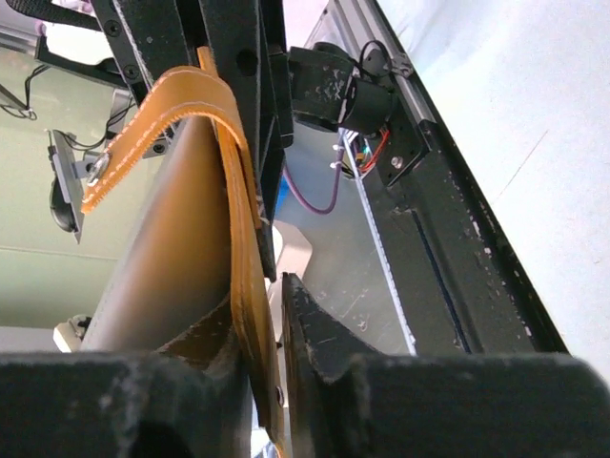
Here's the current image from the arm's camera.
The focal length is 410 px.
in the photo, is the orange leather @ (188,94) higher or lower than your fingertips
Higher.
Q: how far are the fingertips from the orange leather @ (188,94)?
7.5 centimeters.
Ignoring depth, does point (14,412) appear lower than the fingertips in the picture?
Yes.
